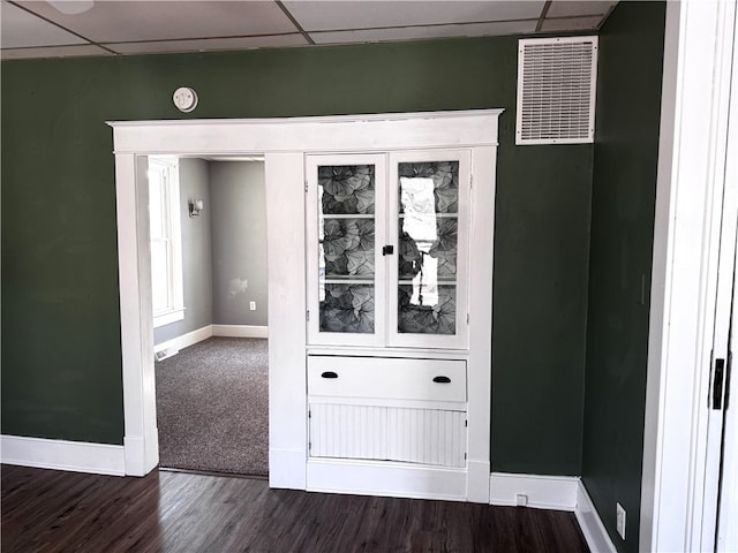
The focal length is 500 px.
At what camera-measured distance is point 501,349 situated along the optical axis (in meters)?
2.66

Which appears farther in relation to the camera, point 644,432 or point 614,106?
point 614,106

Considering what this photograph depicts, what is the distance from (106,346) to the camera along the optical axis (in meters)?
3.00

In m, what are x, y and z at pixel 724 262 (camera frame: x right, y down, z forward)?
(1.09, -0.04, 1.53)

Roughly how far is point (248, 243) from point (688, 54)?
19.1ft

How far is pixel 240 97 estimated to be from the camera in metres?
2.75

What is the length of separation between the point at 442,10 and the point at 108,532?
295 centimetres

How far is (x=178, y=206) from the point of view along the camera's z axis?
239 inches

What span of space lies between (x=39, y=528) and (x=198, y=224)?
4.54 metres

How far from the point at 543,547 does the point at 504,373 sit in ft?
2.71

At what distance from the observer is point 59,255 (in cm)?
300

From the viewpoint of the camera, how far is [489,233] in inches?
102

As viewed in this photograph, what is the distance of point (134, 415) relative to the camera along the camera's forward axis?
299 cm

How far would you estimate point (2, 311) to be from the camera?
3117mm

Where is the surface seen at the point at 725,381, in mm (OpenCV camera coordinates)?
(1117, 330, 1562)

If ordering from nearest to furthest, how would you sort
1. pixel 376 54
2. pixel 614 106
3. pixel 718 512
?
pixel 718 512 → pixel 614 106 → pixel 376 54

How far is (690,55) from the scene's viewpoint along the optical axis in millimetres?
1512

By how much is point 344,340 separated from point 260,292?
13.7 ft

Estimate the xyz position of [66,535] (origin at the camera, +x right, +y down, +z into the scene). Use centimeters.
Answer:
(-148, 127, 244)

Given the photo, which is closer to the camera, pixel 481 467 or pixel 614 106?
pixel 614 106

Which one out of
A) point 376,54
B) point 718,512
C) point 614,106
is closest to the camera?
point 718,512

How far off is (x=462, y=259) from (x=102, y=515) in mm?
2319

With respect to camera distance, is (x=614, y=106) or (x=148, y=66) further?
(x=148, y=66)
